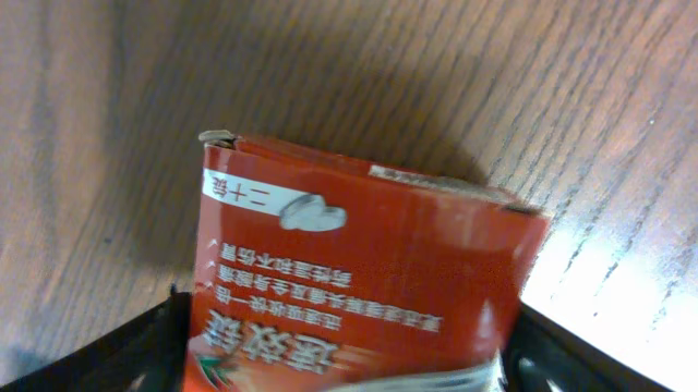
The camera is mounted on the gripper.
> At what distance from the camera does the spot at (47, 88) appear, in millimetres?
The camera is 107 mm from the spot at (47, 88).
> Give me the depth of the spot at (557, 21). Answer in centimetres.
Its depth is about 8.6 cm.
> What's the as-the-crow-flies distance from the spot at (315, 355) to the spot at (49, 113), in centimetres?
They're about 11.0 cm apart.
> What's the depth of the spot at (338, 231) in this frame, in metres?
Its depth is about 0.068 m.
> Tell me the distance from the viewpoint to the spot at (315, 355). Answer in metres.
It's roughly 0.073 m from the lens.
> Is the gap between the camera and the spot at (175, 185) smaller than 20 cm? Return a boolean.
True
